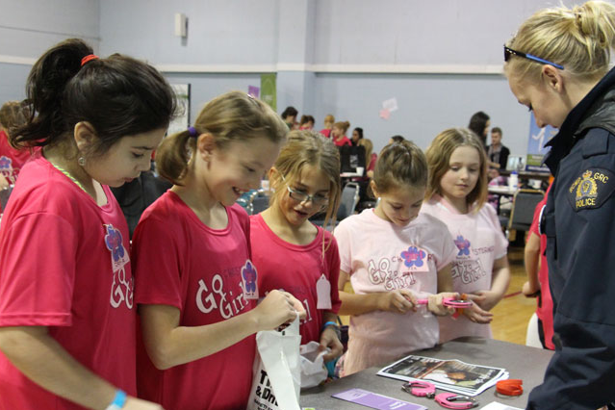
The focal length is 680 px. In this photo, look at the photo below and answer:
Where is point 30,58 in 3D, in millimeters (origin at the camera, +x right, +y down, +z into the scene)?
(-5437, -2882, 13555)

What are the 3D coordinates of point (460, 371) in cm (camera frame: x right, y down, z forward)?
(45, 49, 200)

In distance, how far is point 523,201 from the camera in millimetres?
7044

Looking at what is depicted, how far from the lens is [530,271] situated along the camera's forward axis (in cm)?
307

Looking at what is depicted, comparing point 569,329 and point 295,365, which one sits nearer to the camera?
point 569,329

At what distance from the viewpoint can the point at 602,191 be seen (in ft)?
3.61

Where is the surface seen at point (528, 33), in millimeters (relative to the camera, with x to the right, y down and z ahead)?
(440, -341, 1335)

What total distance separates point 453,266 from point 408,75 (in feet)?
28.1

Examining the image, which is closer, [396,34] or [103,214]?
[103,214]

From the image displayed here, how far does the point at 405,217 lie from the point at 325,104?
31.1ft

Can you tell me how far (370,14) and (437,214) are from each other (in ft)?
29.6

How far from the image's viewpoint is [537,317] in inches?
109

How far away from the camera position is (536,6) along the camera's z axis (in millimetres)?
9373

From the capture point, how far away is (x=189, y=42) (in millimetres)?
13300

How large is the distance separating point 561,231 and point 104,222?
2.72 ft

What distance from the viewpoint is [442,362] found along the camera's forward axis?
2084mm

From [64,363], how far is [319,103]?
35.6ft

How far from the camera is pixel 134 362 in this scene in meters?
1.37

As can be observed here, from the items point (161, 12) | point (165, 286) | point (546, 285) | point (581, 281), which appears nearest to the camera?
point (581, 281)

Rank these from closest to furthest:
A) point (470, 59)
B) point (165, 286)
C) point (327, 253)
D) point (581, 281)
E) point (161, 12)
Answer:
point (581, 281)
point (165, 286)
point (327, 253)
point (470, 59)
point (161, 12)

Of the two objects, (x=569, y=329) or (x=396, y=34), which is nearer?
(x=569, y=329)

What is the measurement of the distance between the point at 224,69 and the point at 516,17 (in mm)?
5492

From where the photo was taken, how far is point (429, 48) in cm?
1056
